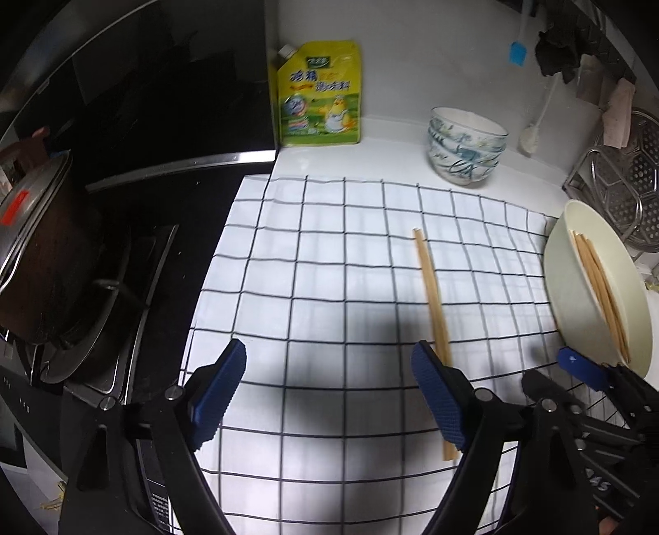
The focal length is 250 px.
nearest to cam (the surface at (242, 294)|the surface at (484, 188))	the surface at (242, 294)
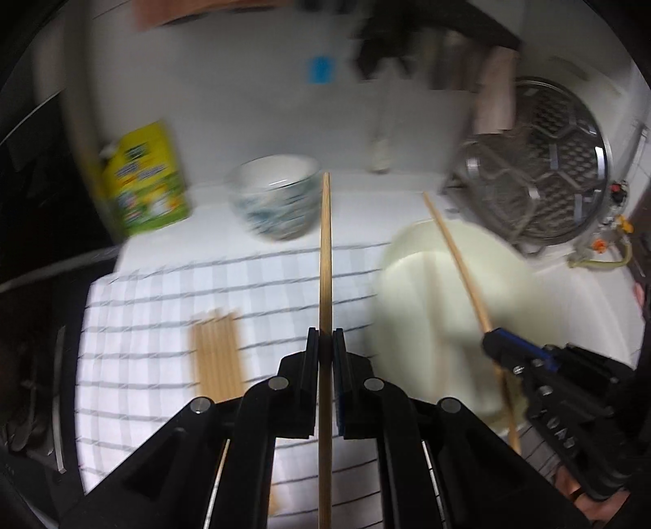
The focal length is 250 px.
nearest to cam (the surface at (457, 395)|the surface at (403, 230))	the surface at (457, 395)
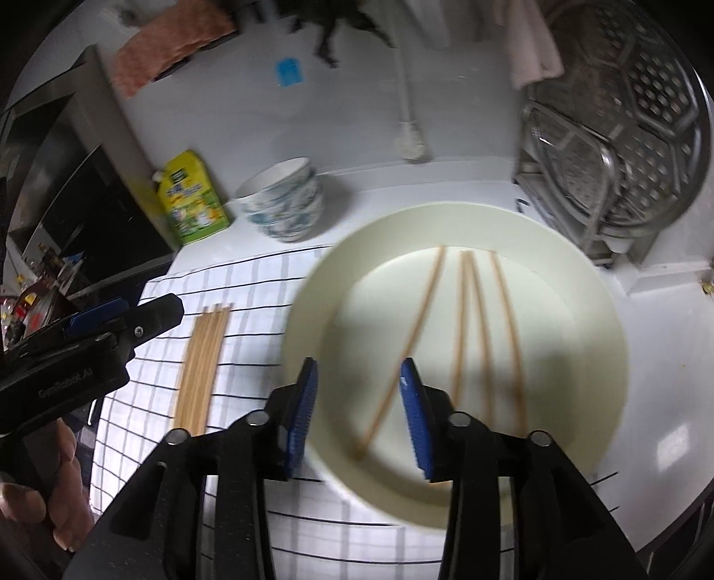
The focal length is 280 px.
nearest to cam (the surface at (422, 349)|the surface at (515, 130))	the surface at (422, 349)
